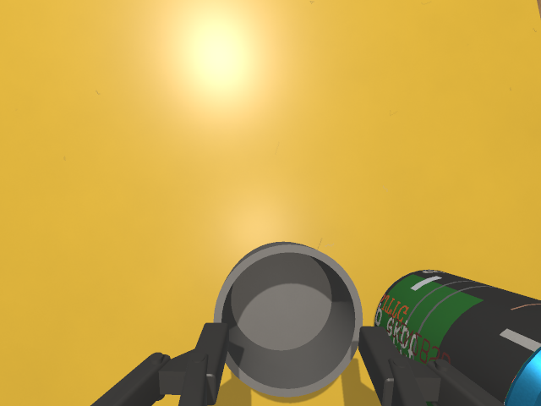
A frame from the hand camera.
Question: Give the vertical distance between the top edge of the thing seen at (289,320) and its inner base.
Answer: approximately 4cm

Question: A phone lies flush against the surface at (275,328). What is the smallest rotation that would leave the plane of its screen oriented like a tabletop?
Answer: approximately 0 degrees

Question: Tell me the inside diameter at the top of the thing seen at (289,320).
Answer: approximately 7cm

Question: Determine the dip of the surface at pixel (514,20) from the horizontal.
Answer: approximately 0 degrees

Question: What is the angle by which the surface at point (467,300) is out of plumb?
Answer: approximately 0 degrees

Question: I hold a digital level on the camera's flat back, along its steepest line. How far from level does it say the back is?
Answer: approximately 4 degrees

